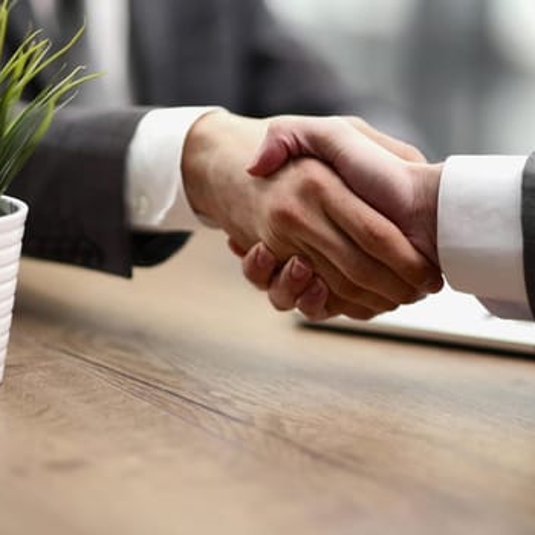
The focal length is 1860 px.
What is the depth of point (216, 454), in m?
0.934
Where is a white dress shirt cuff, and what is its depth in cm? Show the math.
Location: (483, 230)
Edges: (474, 156), (492, 311)
Size in the image = √((492 − 474)² + (311 − 156)²) = 156 px
Real size ≈ 9.1 cm
Depth = focal length × real size / size in the image = 1860 × 9.1 / 156 = 108.5 cm
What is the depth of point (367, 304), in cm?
116.2
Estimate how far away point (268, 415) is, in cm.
100.0
